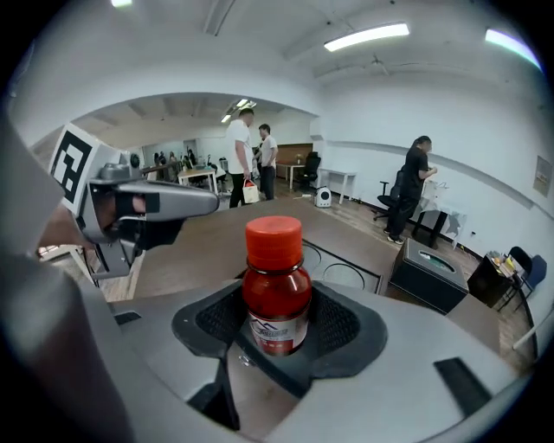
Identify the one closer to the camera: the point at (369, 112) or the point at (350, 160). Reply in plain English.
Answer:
Going with the point at (369, 112).
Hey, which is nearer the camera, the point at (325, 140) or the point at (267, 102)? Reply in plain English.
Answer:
Should be the point at (267, 102).
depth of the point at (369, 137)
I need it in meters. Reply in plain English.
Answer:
The point at (369, 137) sits about 2.43 m away.
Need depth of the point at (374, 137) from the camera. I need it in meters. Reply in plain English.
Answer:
2.33 m or so.
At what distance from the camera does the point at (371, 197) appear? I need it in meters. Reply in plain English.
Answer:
The point at (371, 197) sits about 2.87 m away.
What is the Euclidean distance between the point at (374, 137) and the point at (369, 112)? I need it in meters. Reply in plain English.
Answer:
Approximately 0.61 m.
